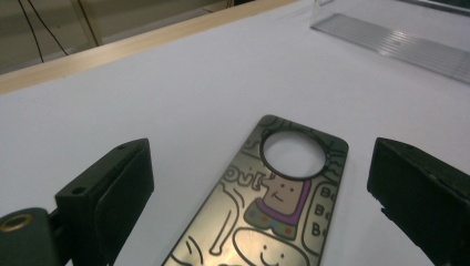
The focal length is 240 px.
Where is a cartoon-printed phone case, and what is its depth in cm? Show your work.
Location: (259, 224)
Endpoints: (214, 189), (329, 221)
Apparent span = √((329 − 214)² + (221 − 189)²) = 119 px
True span ≈ 7.8 cm
Depth = focal length × true span / apparent span = 240 × 7.8 / 119 = 15.7 cm
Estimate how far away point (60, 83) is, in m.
0.272
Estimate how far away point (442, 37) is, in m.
0.367
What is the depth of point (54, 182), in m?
0.186
